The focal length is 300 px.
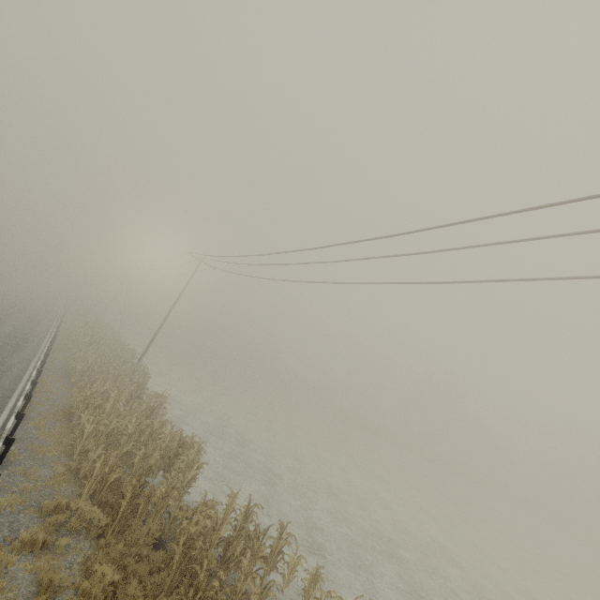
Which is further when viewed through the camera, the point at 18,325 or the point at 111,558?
the point at 18,325

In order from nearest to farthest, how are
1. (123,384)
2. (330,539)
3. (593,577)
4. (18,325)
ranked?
(330,539)
(123,384)
(18,325)
(593,577)

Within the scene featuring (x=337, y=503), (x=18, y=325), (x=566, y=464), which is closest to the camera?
(x=337, y=503)

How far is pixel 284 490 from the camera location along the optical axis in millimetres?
17000

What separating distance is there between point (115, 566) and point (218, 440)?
13629 mm

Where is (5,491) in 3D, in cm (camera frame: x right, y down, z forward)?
(-816, 531, 830)

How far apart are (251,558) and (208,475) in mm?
7437

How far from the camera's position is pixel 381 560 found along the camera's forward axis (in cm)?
1403

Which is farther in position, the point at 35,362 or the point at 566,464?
the point at 566,464

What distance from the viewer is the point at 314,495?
718 inches

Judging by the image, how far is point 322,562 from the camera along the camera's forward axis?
11859 millimetres

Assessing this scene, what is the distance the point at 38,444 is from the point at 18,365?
9.00 m

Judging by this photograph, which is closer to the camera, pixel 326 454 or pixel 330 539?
pixel 330 539

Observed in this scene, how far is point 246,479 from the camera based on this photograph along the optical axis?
641 inches

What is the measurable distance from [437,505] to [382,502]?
11149mm

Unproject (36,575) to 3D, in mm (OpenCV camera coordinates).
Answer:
(-5608, 5847, 6375)

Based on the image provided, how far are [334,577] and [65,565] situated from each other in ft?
29.8
